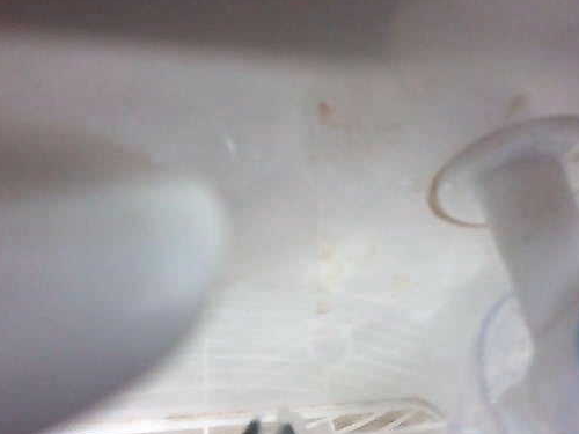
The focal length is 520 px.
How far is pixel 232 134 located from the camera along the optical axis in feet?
0.277

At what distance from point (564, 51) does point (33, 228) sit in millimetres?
94

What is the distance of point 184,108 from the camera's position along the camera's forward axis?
0.261ft

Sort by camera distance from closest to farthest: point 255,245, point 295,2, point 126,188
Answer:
point 295,2
point 126,188
point 255,245

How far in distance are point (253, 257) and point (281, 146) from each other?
0.040 m

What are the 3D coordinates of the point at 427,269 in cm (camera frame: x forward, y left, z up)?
(13.0, -3.5, -1.3)

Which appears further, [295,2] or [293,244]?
[293,244]

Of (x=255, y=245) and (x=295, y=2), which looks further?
(x=255, y=245)

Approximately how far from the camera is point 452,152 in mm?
90

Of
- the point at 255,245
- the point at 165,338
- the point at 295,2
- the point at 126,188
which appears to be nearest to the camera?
the point at 295,2

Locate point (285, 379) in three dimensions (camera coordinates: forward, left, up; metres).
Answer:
(0.196, 0.001, -0.061)

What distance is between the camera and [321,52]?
0.234 ft

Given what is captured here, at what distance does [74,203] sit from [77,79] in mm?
29

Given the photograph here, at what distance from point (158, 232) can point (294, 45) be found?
2.07 inches

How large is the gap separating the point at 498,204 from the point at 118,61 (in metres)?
0.067

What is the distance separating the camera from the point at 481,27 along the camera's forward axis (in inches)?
2.73

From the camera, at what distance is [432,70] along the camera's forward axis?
7.5 centimetres

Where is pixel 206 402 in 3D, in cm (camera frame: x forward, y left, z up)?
(21.0, 3.3, -7.4)

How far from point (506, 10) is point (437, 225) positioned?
0.053 metres

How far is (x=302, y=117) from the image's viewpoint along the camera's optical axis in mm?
81

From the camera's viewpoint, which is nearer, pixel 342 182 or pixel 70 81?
pixel 70 81

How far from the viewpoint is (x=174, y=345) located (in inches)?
6.25

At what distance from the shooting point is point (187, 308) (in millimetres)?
140
